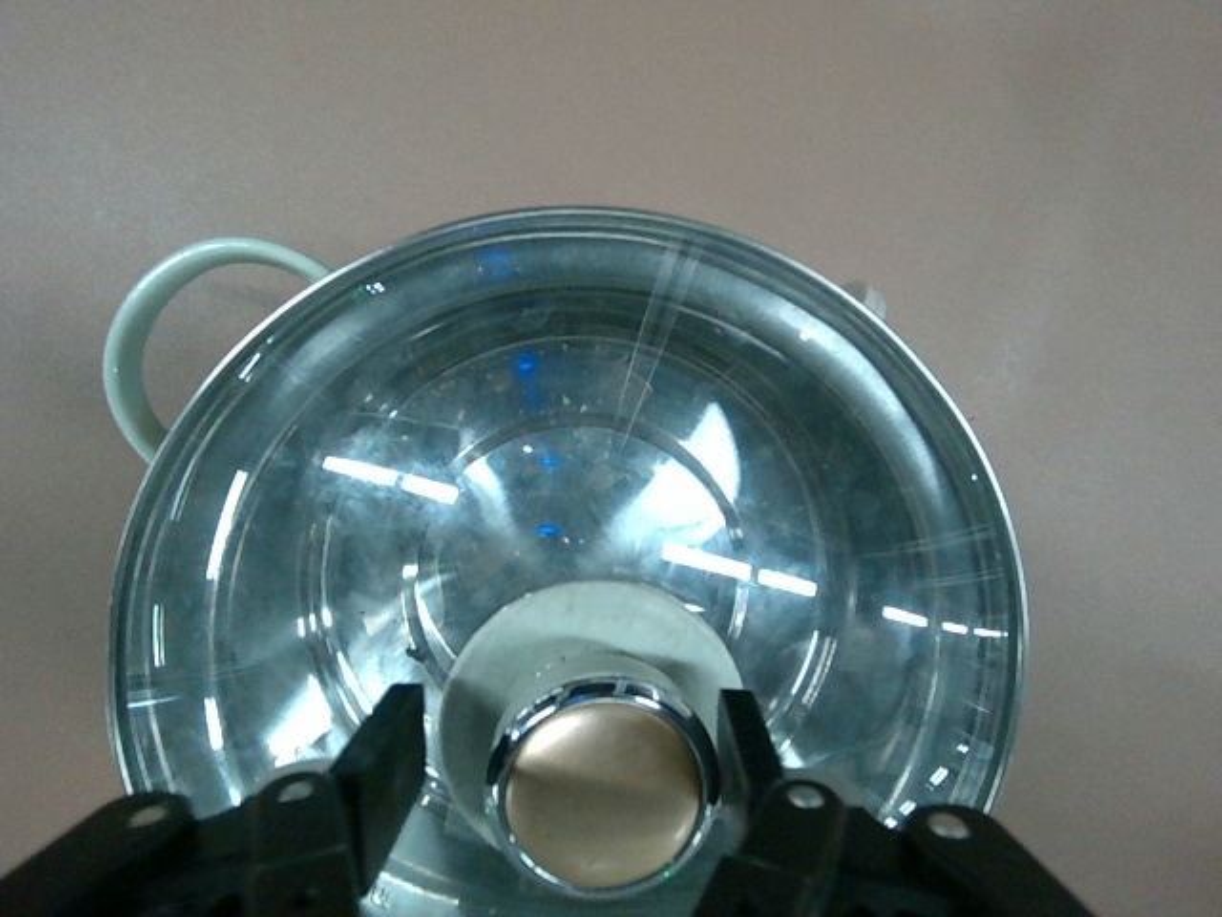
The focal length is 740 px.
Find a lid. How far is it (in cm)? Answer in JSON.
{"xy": [516, 405], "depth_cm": 26.2}
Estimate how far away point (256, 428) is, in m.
0.189
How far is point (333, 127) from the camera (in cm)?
30.6
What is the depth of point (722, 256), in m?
0.190
